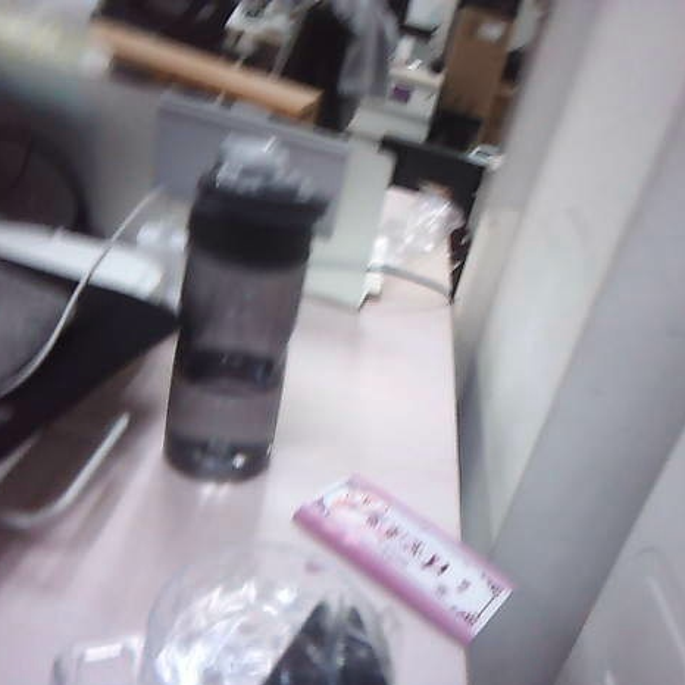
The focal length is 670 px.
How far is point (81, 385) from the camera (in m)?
0.360
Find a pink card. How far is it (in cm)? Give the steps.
Pixel: (434, 572)
Opposite edges: (325, 493), (492, 615)
Size in the image = sqrt((492 - 325)**2 + (615 - 493)**2) = 207 px
Physical size ~ 12.4 cm
Distance = focal length * physical size / size in the image = 670 * 12.4 / 207 = 40.1 cm
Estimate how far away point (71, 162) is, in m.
0.581
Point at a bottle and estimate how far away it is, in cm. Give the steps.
Pixel: (257, 209)
Opposite edges: (181, 295), (294, 320)
Size in the image = sqrt((294 - 181)**2 + (320 - 295)**2) = 116 px
Physical size ~ 6.5 cm
Distance = focal length * physical size / size in the image = 670 * 6.5 / 116 = 37.5 cm
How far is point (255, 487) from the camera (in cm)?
41.7
